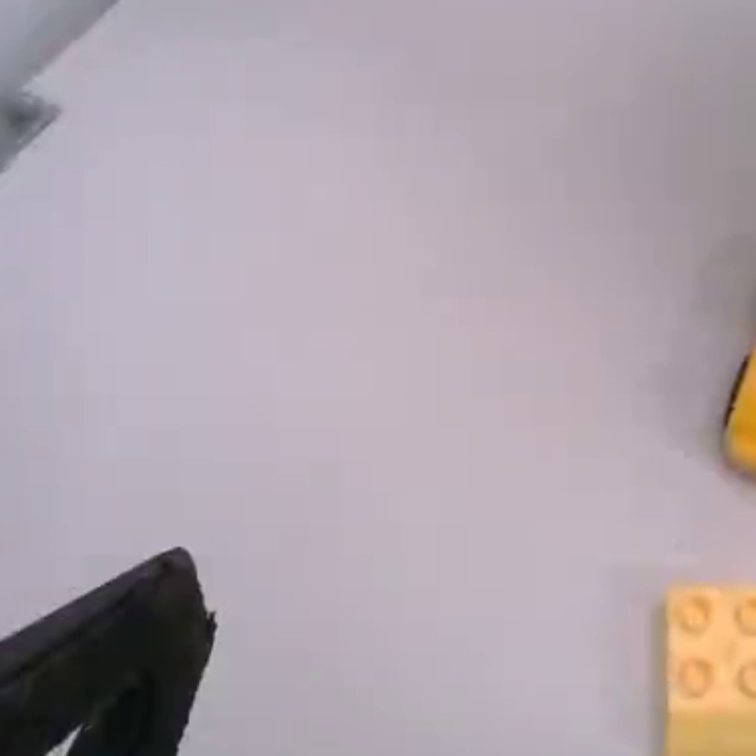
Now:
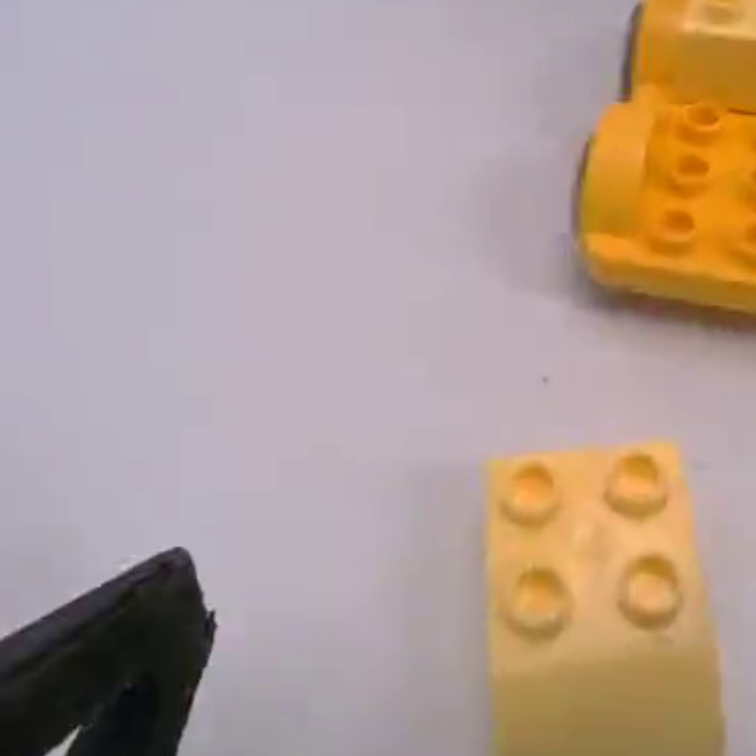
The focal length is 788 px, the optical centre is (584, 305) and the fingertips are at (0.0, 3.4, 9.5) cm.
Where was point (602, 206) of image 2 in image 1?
[745, 423]
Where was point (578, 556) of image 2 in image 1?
[719, 654]
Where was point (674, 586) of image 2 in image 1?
out of view
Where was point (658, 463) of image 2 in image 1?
out of view
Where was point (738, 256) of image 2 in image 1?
out of view
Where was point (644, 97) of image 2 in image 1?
out of view
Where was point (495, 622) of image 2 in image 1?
[671, 683]
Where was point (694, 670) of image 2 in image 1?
out of view
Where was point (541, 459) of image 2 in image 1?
[702, 594]
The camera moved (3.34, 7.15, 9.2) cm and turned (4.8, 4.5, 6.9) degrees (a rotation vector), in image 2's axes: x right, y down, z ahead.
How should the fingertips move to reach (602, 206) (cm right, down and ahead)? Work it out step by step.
Same point in image 1: (745, 423)
Lens distortion: small
Without the rotation = (745, 423) rotated by (-4.8, -4.5, -6.9) degrees = (700, 473)
Disparity in y = 473 - 206 = 267 px
Pixels from centre = 473 - 305 = 168 px
Depth = (focal length × move down - pixels from centre × move ahead) / disparity = (788 × 7.15 - 168 × 9.2) / 267 = (5634.2 - 1545.6) / 267 = 4088.6 / 267 = 15.3 cm
Right of the camera = (x - centre x) × depth / focal length = (602 - 584) × 15.3 / 788 = 0.3 cm
Down from the camera = (y - centre y) × depth / focal length = (206 - 305) × 15.3 / 788 = -1.9 cm
Offset = (right, down, depth) - fingertips = (0.3, -1.9, 15.3) - (0.0, 3.4, 9.5) = (0.3, -5.3, 5.8) cm
If I closed now, would that point be between the fingertips? no
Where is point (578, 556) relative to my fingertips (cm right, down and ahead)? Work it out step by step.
Same point in image 1: (719, 654)
Lens distortion: small
Without the rotation = (719, 654) rotated by (-4.8, -4.5, -6.9) degrees = (706, 715)
Disparity in y = 715 - 556 = 159 px
Pixels from centre = 715 - 305 = 410 px
Depth = (focal length × move down - pixels from centre × move ahead) / disparity = (788 × 7.15 - 410 × 9.2) / 159 = (5634.2 - 3772) / 159 = 1862.2 / 159 = 11.7 cm
Right of the camera = (x - centre x) × depth / focal length = (578 - 584) × 11.7 / 788 = -0.1 cm
Down from the camera = (y - centre y) × depth / focal length = (556 - 305) × 11.7 / 788 = 3.7 cm
Offset = (right, down, depth) - fingertips = (-0.1, 3.7, 11.7) - (0.0, 3.4, 9.5) = (-0.1, 0.3, 2.2) cm
If I closed now, would that point be between the fingertips? no
